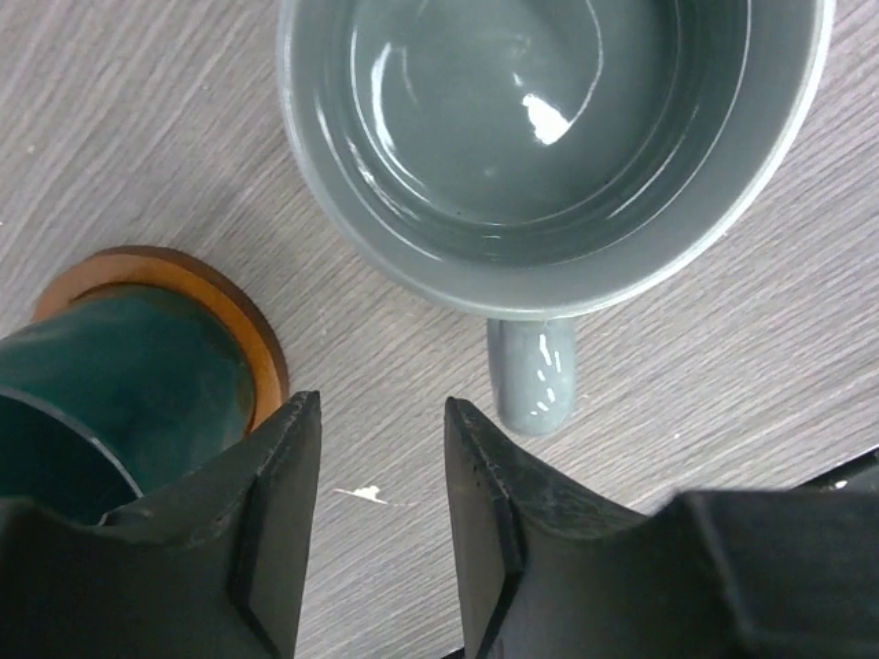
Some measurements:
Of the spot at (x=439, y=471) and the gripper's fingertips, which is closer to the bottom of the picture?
The spot at (x=439, y=471).

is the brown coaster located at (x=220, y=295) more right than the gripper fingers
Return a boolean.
False

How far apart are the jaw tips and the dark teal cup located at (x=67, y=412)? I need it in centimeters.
7.9 centimeters.

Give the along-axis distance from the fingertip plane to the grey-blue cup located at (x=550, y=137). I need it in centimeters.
8.8 centimeters.

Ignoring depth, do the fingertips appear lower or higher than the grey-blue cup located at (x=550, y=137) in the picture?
Lower.

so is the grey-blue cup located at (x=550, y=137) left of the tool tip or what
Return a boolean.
False

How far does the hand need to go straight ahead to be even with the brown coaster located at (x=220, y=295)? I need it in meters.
0.072 meters.

